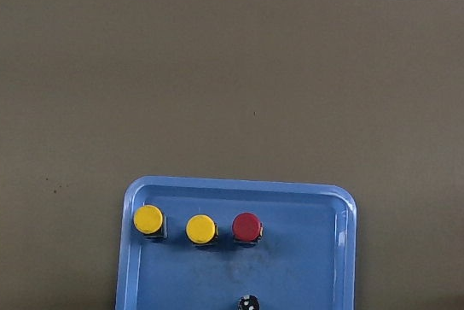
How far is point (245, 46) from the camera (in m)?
0.89
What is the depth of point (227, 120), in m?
0.88
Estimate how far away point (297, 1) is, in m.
0.89
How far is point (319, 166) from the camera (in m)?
0.87
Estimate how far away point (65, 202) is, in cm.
87.1
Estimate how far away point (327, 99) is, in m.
0.88
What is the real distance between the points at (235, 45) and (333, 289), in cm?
39.7
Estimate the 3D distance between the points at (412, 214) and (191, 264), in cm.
33.3
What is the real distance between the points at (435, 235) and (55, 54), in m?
0.63
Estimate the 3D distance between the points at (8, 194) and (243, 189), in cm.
34.7
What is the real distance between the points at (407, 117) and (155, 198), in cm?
39.6
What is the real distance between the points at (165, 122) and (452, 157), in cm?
43.5
